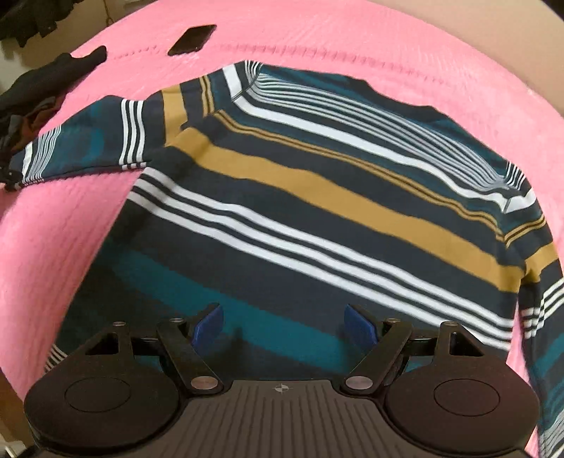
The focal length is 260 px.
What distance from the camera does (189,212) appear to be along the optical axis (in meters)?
0.207

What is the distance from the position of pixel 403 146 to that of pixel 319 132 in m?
0.091

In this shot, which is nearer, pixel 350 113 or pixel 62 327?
pixel 62 327

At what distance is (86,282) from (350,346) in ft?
0.718

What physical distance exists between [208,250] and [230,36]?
39.4 centimetres

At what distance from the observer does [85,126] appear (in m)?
0.257

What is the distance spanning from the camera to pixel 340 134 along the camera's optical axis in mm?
243

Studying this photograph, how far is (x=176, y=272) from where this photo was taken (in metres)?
0.187

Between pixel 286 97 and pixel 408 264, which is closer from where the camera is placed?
pixel 408 264

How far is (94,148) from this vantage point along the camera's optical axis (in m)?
0.241

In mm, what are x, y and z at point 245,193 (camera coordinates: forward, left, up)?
(212, 26, 41)

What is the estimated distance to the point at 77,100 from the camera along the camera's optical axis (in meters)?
0.294

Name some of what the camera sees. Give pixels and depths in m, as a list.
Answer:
- striped sweater [317, 211]: 0.207 m
- pink bed [53, 247]: 0.191 m

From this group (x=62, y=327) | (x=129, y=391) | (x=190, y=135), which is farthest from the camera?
(x=190, y=135)

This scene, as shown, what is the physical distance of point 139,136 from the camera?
245mm

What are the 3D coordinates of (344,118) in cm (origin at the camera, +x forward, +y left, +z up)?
(25.3, -7.1, 13.4)

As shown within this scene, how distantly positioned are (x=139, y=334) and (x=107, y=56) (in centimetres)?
60.7

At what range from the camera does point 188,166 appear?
0.223 metres
